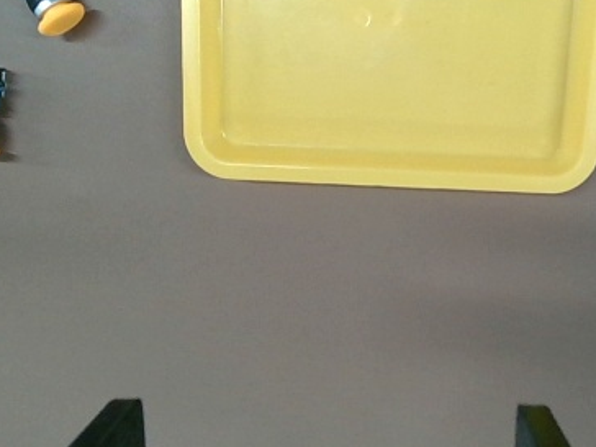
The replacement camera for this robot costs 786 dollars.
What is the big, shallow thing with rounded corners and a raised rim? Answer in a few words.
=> A yellow tray
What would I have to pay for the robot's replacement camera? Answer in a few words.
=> 786 dollars
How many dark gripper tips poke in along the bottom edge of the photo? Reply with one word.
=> Two
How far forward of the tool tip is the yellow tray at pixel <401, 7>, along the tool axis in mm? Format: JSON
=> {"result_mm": 370}
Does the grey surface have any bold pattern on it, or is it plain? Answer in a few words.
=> It looks plain
